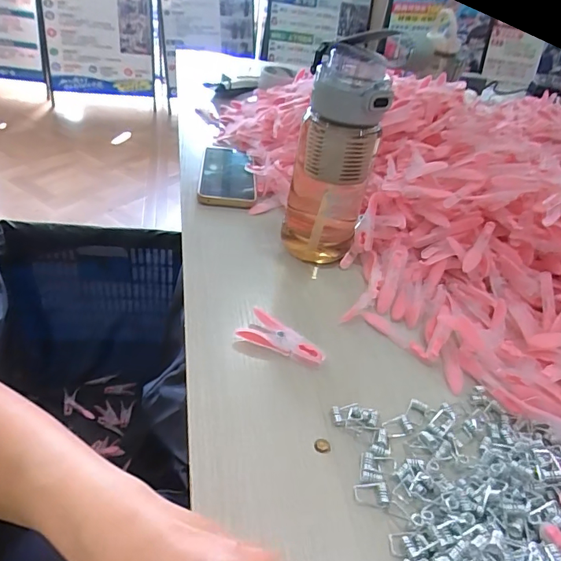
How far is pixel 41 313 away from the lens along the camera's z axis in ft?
3.991

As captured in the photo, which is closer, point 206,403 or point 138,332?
point 206,403

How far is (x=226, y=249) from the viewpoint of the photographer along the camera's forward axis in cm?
51.3

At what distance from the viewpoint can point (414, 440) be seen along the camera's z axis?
33.6cm

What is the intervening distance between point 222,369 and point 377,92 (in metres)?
0.267

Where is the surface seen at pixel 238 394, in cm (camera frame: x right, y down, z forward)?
(-3.4, 9.2, 35.8)

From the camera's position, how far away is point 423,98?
597mm

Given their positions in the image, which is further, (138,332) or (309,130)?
(138,332)

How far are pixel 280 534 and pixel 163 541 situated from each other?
3.39 inches

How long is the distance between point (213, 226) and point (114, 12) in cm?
250.7

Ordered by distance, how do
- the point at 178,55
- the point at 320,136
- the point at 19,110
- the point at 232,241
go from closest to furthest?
the point at 320,136 → the point at 232,241 → the point at 178,55 → the point at 19,110

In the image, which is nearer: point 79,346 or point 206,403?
point 206,403

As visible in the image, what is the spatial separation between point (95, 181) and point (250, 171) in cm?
163.9

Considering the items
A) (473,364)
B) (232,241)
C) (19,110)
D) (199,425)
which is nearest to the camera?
(199,425)

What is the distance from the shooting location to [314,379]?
0.373 metres

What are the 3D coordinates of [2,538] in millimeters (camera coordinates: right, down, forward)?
(-258, 240, 413)

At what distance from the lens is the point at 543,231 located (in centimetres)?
45.5

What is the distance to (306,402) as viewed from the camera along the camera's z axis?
355 mm

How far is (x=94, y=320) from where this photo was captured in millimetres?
1244

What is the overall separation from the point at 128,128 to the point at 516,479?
250.2cm

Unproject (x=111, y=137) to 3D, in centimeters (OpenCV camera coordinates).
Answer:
(-89.4, -75.4, 235.1)

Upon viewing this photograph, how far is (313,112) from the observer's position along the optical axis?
0.421m

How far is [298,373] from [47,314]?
1.068 m
